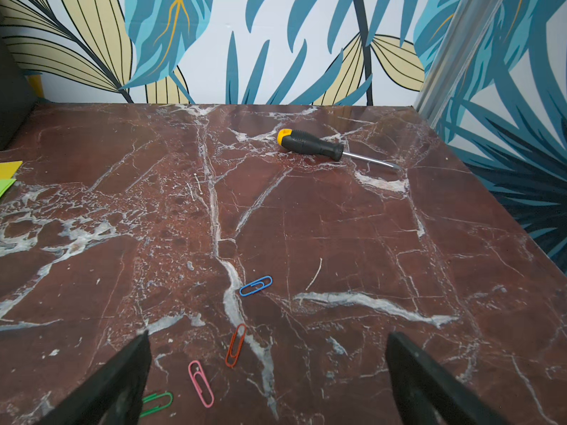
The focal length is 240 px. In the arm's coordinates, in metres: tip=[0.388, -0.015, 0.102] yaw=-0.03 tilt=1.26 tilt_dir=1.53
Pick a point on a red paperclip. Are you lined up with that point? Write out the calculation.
Red paperclip: at (199, 372)
Spot straight below the gripper: (263, 394)
Offset right in the image ≈ -0.043 m
Offset up in the image ≈ 0.011 m
Image right, in the arm's axes = (cos(yaw), sin(yaw)) = (cos(-0.03), sin(-0.03)) = (1.000, -0.030)
Image up, in the arm's axes = (-sin(yaw), cos(yaw)) = (0.030, 1.000)
Move = offset right × image right + offset up × image up = -0.043 × (1.000, -0.030) + 0.011 × (0.030, 1.000) = (-0.043, 0.012) m
New position = tip + move = (0.388, -0.015) + (-0.043, 0.012) = (0.345, -0.003) m
Length of the move = √((-0.043)² + 0.012²) = 0.045 m
Lined up (within 0.02 m)? 0.045 ≥ 0.02, so no
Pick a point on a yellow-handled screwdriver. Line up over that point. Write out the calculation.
Yellow-handled screwdriver: at (296, 140)
Spot straight below the gripper: (263, 394)
Offset right in the image ≈ 0.037 m
Offset up in the image ≈ 0.249 m
Image right, in the arm's axes = (cos(yaw), sin(yaw)) = (cos(-0.03), sin(-0.03)) = (1.000, -0.030)
Image up, in the arm's axes = (-sin(yaw), cos(yaw)) = (0.030, 1.000)
Move = offset right × image right + offset up × image up = 0.037 × (1.000, -0.030) + 0.249 × (0.030, 1.000) = (0.044, 0.248) m
New position = tip + move = (0.388, -0.015) + (0.044, 0.248) = (0.432, 0.233) m
Length of the move = √(0.044² + 0.248²) = 0.252 m
Already lined up (within 0.02 m)? 0.252 ≥ 0.02, so no
